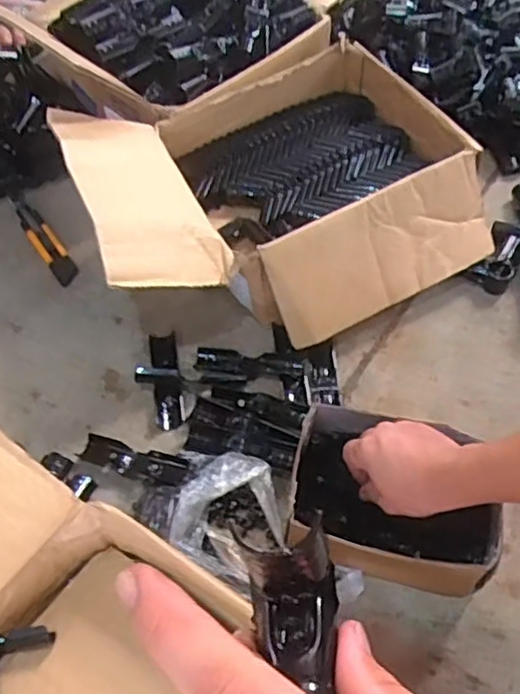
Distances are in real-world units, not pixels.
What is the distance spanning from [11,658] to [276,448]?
0.323 metres

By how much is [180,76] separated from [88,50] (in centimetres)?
12.6

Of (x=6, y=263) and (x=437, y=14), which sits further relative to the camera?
(x=437, y=14)

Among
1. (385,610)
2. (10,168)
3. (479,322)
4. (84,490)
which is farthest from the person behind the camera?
(10,168)

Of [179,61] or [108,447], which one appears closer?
[108,447]

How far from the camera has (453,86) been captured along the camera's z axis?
3.454ft

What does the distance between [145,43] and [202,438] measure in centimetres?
56.0

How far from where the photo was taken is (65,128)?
0.803 m

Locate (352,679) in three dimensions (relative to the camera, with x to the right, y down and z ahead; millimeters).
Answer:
(33, 119, 231)

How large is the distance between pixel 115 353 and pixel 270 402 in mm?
216

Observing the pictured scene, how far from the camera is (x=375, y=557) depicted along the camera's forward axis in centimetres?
60.1

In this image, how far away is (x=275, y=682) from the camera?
18.0 cm

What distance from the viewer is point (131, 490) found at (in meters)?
0.733

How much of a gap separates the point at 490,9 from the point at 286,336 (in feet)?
2.430

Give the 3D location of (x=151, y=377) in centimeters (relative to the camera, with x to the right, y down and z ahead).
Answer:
(-12.8, 3.6, 79.0)

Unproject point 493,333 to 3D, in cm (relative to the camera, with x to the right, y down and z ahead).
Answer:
(29.5, -1.7, 82.6)

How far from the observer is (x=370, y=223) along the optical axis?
77.4 centimetres

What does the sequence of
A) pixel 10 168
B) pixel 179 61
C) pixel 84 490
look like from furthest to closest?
pixel 10 168 → pixel 179 61 → pixel 84 490

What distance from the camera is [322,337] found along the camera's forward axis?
2.586 feet

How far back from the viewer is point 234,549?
0.666 m

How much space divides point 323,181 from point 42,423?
1.545 ft

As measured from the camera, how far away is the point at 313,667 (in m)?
0.237

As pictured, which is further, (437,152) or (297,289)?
(437,152)
